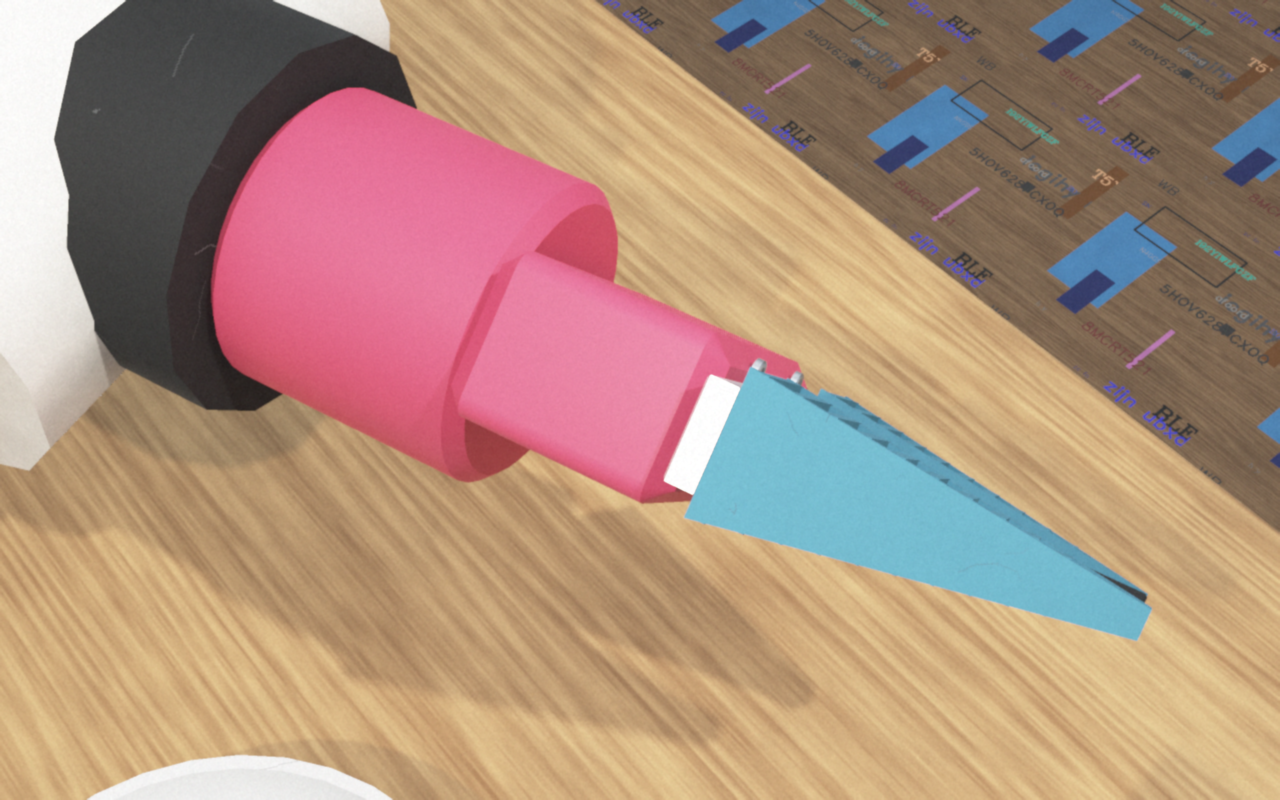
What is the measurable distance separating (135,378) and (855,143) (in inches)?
55.82

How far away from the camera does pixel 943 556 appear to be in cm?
24.8

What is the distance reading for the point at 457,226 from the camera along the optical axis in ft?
0.914

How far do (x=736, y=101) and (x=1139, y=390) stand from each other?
573mm

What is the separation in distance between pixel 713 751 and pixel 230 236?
0.576 feet

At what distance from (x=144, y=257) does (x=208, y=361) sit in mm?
28

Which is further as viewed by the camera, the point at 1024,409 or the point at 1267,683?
the point at 1024,409

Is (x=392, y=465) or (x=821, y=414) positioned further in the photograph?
(x=392, y=465)

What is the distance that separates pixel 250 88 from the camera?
0.936 feet

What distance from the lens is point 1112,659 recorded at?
0.395 m

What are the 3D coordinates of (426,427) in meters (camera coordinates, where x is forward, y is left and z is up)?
(0.284, 0.038, -0.005)

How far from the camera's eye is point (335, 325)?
0.283 meters

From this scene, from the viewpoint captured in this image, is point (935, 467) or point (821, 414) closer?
point (821, 414)

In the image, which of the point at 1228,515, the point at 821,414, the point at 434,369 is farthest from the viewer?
the point at 1228,515

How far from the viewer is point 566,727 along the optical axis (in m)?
0.391

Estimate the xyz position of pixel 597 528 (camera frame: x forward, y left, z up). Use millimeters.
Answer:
(424, 11, -34)

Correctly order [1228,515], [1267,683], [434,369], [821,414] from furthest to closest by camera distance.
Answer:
[1228,515], [1267,683], [434,369], [821,414]

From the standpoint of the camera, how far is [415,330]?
0.909ft

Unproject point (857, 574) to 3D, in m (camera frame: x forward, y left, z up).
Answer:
(0.413, -0.056, -0.045)

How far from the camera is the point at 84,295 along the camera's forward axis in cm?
29.7

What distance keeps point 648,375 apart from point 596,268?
59mm

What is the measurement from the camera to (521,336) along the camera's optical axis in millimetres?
263

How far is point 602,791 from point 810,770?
50 millimetres
